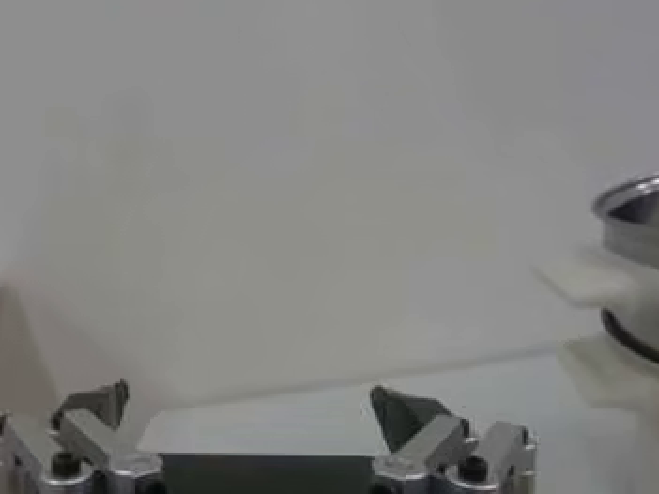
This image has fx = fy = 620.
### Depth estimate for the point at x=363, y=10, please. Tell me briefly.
In camera coordinates, the point at x=363, y=10 has a depth of 687 mm.

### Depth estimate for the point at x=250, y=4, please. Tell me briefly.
In camera coordinates, the point at x=250, y=4 has a depth of 684 mm.

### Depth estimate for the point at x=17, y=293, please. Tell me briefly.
In camera coordinates, the point at x=17, y=293 has a depth of 742 mm.

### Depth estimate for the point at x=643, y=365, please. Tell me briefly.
In camera coordinates, the point at x=643, y=365 has a depth of 368 mm.

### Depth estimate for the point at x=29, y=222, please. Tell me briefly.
In camera coordinates, the point at x=29, y=222 has a depth of 725 mm.

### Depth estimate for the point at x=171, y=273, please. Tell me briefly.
In camera coordinates, the point at x=171, y=273 has a depth of 737 mm.

